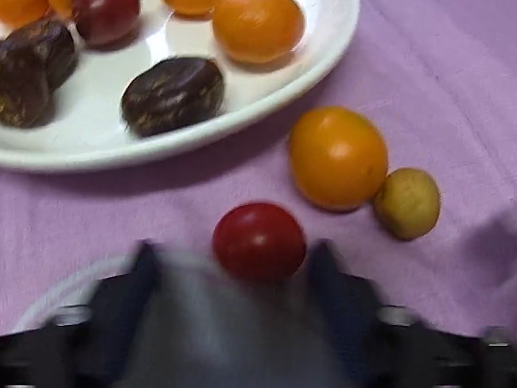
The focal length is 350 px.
Input: From which side of the photo should a sideways-moving cover start so that the red tomato located at (x=259, y=240) stays visible longer than the orange located at (x=338, y=155), right or left?
Output: right
Input: If things can only be pushed rightward in the camera's view, which of the orange located at (x=338, y=155) or the red tomato located at (x=259, y=240) should be pushed to widen the gap between them?
Output: the orange
Input: In top-left-origin pixel coordinates, is the y of the orange located at (x=338, y=155) minus the y of the red tomato located at (x=259, y=240) negative or positive?
Output: negative
Input: Working up from the photo's lower edge, would the red tomato located at (x=259, y=240) be met later than the orange located at (x=338, y=155)?
Output: no
Input: Would the part of the white plate located at (x=86, y=134) be in the half of this photo touching the neighbouring image if the neighbour went on the right?
Output: no
Input: Is less or more of the white plate located at (x=86, y=134) found on the photo's right half than on its left half?
Output: less
